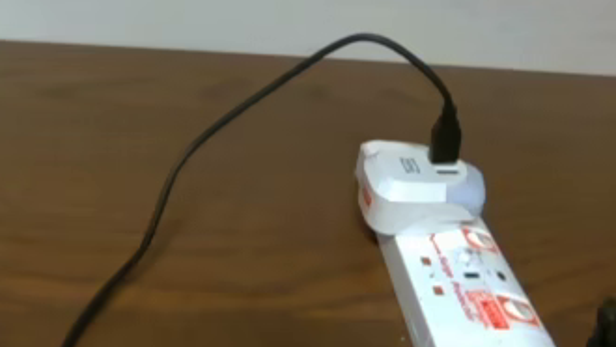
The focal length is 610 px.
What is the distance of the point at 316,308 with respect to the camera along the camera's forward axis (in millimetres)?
331

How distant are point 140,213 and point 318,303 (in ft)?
0.423

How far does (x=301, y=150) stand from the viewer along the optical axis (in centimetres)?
46.9

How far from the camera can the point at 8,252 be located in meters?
0.337

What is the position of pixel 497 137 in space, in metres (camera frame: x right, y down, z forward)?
(0.159, -0.031, 0.521)

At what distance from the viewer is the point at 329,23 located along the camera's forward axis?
0.610 m

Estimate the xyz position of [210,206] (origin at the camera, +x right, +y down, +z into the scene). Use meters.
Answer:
(-0.065, 0.021, 0.397)

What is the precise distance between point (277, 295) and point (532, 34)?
0.453 metres

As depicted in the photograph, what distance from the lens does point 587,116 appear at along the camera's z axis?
57.3cm

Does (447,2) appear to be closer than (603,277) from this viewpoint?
No

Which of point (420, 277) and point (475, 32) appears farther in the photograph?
point (475, 32)

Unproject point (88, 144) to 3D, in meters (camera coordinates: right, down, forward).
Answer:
(-0.163, -0.022, 0.440)

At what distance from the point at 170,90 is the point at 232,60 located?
0.092 meters

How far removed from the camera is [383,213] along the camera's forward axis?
0.349 meters

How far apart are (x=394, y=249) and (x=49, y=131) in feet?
0.905

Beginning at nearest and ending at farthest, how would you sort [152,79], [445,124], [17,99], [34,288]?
1. [34,288]
2. [445,124]
3. [17,99]
4. [152,79]

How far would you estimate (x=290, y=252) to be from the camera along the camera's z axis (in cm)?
36.7

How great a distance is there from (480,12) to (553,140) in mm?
172

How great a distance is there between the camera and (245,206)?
401 millimetres

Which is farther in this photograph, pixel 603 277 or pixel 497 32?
pixel 497 32

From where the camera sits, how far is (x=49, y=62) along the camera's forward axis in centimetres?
54.8

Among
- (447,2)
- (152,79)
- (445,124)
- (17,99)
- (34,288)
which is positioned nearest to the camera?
(34,288)

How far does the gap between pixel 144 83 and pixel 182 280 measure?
25.7cm
